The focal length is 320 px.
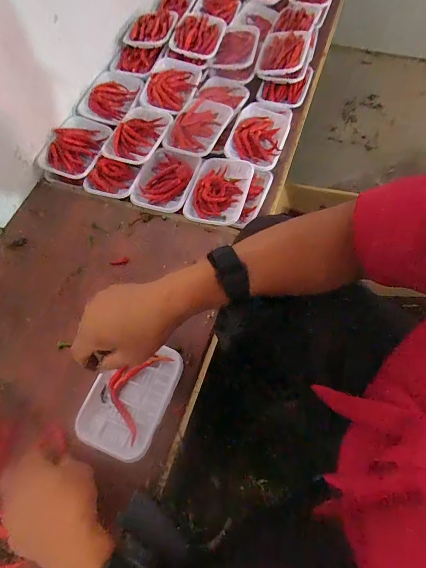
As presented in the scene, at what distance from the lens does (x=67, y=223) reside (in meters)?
0.535

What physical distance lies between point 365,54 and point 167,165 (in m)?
1.264

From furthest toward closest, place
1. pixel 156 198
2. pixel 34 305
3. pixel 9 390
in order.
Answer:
pixel 156 198
pixel 34 305
pixel 9 390

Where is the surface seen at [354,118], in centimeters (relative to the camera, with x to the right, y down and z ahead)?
(46.0, -53.8, 103.7)

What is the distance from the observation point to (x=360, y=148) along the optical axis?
1093 millimetres

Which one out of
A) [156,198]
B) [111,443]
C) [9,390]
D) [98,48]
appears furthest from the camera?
[98,48]

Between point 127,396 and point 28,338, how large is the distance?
0.171 m

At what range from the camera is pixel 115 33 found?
0.651 m

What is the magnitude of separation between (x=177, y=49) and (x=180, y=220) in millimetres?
387

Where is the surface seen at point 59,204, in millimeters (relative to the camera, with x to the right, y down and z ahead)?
(-265, -137, 550)

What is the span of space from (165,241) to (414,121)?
113.3 cm

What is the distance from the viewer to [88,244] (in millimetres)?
504

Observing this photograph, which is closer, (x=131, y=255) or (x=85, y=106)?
(x=131, y=255)

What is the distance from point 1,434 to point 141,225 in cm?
33.7

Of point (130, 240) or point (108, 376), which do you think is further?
point (130, 240)

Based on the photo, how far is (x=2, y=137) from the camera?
0.490 m

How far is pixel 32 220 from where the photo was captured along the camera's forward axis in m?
0.540

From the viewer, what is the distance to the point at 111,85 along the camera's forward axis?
0.634 m

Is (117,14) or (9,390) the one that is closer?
(9,390)

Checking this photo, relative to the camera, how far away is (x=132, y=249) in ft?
1.626

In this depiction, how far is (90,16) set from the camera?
2.025ft

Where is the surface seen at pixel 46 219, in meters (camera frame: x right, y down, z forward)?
(-0.282, -0.110, 0.541)

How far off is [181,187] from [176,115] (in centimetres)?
17.4
